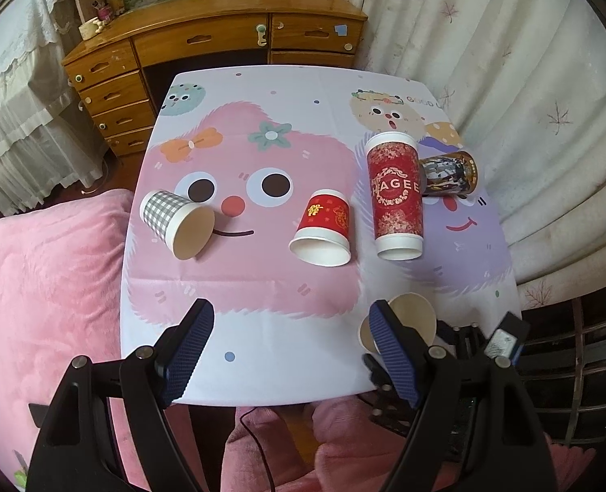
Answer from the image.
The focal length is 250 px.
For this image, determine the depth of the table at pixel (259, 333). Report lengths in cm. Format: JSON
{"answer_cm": 29.7}

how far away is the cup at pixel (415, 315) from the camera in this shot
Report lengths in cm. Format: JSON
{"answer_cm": 24.2}

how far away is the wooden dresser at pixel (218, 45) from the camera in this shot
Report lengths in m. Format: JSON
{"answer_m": 0.649}

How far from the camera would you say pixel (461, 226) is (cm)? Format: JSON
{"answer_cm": 39.3}

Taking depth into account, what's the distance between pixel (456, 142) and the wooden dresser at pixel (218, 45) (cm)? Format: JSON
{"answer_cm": 84.3}

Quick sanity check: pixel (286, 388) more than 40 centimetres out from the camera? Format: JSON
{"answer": false}

